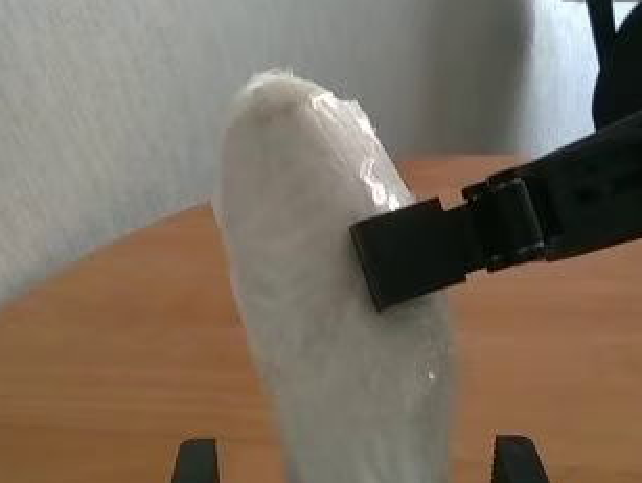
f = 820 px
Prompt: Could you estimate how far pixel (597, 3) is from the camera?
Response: ~110.7cm

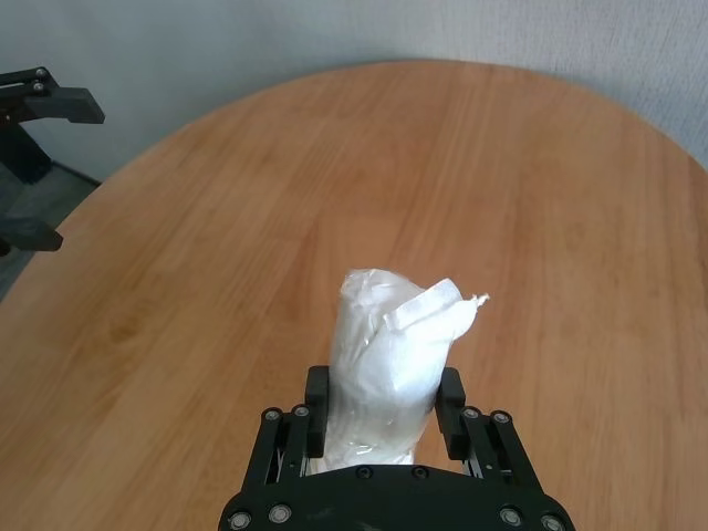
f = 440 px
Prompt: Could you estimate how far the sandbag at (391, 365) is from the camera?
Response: ~14.2cm

